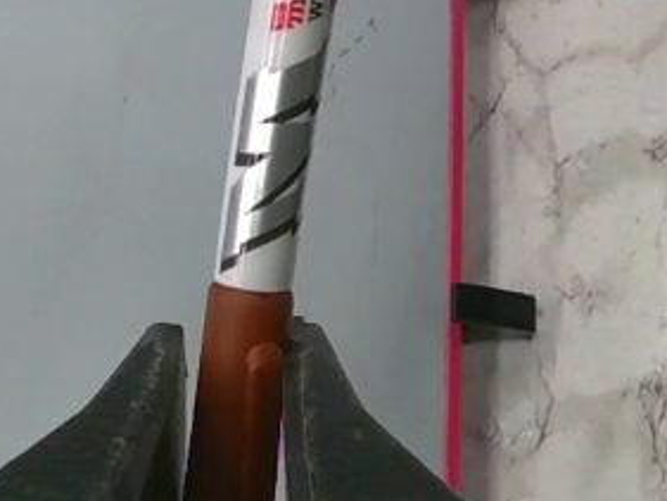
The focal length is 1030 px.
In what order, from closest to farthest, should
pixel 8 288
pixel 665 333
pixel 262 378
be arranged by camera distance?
pixel 262 378, pixel 8 288, pixel 665 333

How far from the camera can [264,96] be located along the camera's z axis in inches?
4.77

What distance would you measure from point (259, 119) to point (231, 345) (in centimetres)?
2.7

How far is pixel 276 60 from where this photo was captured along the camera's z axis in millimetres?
120

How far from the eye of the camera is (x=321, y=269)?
33.1cm

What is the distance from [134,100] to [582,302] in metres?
0.169

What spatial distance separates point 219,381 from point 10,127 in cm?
19.3

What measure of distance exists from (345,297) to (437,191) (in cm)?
5.9

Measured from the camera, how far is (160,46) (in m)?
0.325

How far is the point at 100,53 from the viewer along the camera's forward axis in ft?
1.026

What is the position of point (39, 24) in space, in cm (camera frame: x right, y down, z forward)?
(-8.9, -6.8, 30.4)

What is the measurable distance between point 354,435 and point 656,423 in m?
0.262

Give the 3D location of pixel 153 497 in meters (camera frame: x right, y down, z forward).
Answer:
(-0.016, 0.022, 0.093)

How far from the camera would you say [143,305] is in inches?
11.71

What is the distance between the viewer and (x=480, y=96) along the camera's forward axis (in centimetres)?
41.4

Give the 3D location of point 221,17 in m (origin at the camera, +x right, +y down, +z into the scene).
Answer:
(-0.038, -0.078, 0.340)

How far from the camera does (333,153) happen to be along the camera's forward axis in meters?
0.348

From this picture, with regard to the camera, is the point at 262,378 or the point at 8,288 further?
the point at 8,288

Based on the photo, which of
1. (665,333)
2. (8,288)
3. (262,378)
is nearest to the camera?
(262,378)

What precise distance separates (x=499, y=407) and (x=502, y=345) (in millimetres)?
22

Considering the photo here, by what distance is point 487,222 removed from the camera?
391 mm

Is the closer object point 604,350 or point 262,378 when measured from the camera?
point 262,378
